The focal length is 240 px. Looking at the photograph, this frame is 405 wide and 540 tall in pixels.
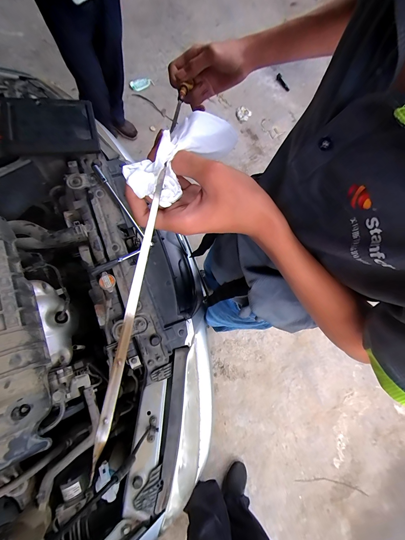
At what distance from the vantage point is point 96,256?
2.315 ft

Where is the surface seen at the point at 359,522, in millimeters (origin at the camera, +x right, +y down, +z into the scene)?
(802, 1295, 1208)

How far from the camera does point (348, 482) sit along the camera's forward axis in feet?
4.09

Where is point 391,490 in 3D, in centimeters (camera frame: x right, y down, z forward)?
(101.5, 118.3, 126.6)

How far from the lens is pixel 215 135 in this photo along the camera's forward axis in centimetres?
22.4

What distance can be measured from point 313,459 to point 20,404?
1.41 metres

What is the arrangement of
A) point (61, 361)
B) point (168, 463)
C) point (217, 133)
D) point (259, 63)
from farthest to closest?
point (61, 361)
point (168, 463)
point (259, 63)
point (217, 133)

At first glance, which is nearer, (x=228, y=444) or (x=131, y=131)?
(x=228, y=444)

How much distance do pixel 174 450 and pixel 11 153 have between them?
944mm

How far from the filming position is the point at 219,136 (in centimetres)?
22.8

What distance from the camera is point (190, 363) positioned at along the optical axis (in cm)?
70.6

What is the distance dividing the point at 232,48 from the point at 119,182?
57.3 centimetres

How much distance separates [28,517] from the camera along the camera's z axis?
1.760 ft

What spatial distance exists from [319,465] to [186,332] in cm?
118.4

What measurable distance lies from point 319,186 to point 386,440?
5.693 feet

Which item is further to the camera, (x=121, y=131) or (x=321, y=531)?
(x=121, y=131)

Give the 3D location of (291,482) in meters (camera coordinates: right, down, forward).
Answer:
(0.456, 1.093, 1.215)

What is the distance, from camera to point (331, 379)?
136.1cm

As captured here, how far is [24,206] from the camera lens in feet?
2.69

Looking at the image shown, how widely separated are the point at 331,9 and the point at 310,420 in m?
1.57

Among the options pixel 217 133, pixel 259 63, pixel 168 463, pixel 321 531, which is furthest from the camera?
pixel 321 531

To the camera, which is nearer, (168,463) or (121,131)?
(168,463)

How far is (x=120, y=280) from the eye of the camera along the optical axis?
2.271 feet
